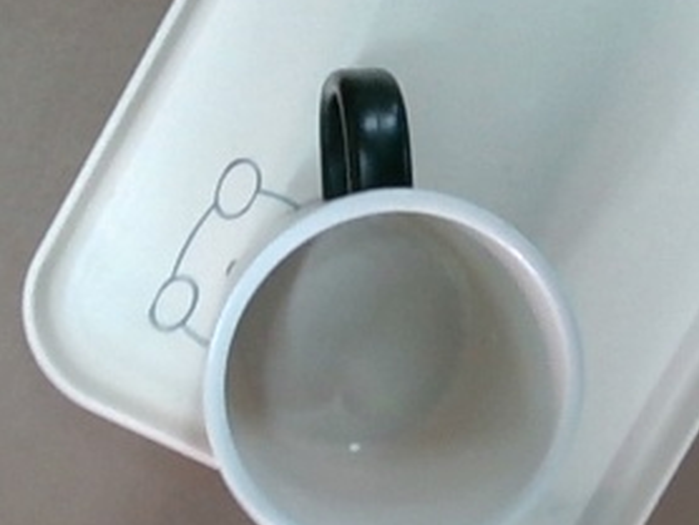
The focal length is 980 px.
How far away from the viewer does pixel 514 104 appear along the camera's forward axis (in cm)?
32.4

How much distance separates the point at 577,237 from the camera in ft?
1.086

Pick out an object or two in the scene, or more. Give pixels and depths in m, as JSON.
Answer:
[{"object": "cup", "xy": [388, 373], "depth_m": 0.322}]

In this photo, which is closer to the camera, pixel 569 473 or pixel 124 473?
pixel 124 473

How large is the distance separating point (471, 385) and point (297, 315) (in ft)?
0.199

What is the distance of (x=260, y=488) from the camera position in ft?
0.786

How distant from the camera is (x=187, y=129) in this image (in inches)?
12.17

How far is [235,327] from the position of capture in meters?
0.231

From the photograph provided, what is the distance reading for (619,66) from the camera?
329mm

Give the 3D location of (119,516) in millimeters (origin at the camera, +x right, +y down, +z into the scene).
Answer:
(-74, 82, 316)

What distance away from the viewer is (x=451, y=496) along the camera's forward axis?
0.269m

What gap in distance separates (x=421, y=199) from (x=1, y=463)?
163 millimetres

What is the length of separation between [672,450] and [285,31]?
19.6 cm

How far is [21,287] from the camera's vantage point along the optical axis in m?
0.306

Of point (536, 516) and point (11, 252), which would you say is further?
point (536, 516)

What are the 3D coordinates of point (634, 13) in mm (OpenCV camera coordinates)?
(96, -83, 328)
